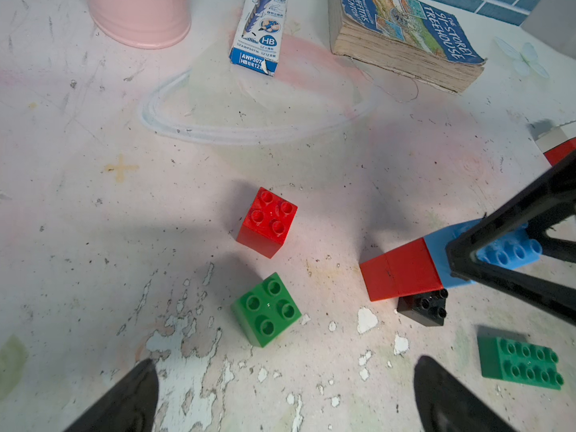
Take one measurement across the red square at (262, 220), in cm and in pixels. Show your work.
Real span ≈ 3.1 cm
Edges: (247, 213), (287, 233)
Apparent span = √((287 − 247)² + (233 − 213)²) = 45 px
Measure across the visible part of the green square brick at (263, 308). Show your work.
Real span ≈ 3.1 cm
Edges: (251, 290), (281, 332)
Apparent span = √((281 − 251)² + (332 − 290)²) = 52 px
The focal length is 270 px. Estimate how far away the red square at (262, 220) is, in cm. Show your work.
Distance = focal length × real span ÷ apparent span = 270 × 3.1 ÷ 45 = 18.6 cm
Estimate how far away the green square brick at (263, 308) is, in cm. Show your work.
Distance = focal length × real span ÷ apparent span = 270 × 3.1 ÷ 52 = 16.1 cm
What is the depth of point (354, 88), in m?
0.325
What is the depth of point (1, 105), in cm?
21.0
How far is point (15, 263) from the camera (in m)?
0.177
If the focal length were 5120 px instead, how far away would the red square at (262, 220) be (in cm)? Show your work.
Distance = focal length × real span ÷ apparent span = 5120 × 3.1 ÷ 45 = 352.7 cm
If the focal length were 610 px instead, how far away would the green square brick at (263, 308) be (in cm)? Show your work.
Distance = focal length × real span ÷ apparent span = 610 × 3.1 ÷ 52 = 36.4 cm
